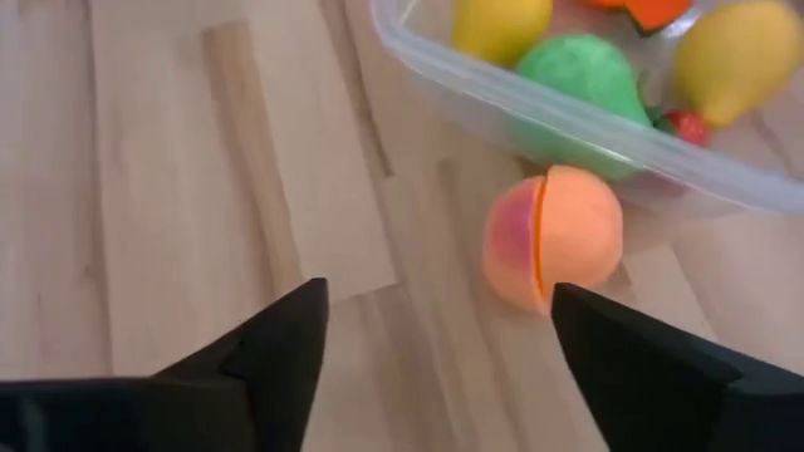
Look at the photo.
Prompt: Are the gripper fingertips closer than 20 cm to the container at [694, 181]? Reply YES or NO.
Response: YES

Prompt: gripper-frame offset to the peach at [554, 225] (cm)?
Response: 4.4 cm to the right, 0.7 cm up and 3.8 cm forward from the fingertips.

